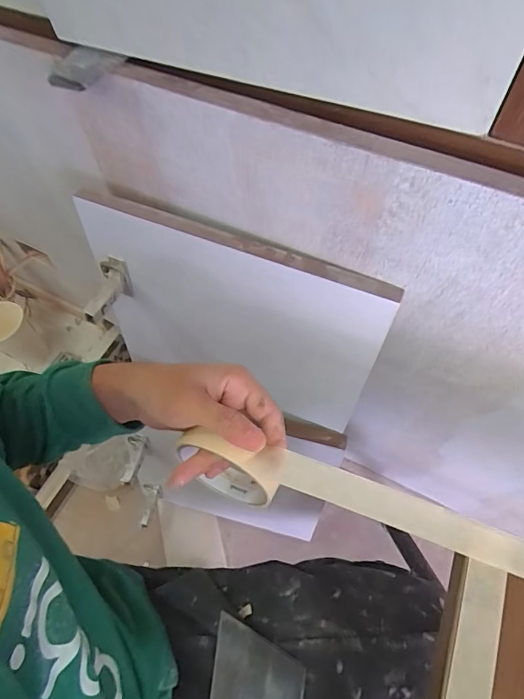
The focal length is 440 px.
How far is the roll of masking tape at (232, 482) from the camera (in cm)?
35.3
